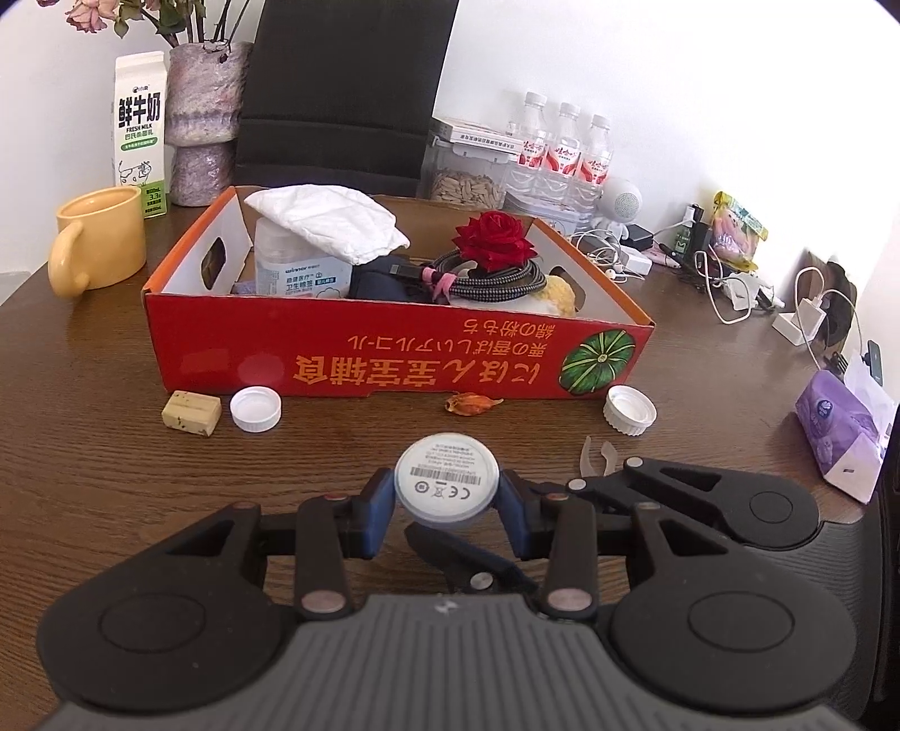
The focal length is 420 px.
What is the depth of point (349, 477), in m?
0.211
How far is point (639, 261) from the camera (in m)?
0.606
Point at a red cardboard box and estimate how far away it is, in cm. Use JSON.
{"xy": [394, 360], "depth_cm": 24.4}
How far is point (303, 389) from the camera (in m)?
0.244
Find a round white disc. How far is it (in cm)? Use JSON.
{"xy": [446, 484], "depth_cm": 13.6}
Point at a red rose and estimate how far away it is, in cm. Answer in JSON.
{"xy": [494, 239], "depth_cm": 30.3}
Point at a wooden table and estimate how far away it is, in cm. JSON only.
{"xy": [113, 478], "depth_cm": 16.6}
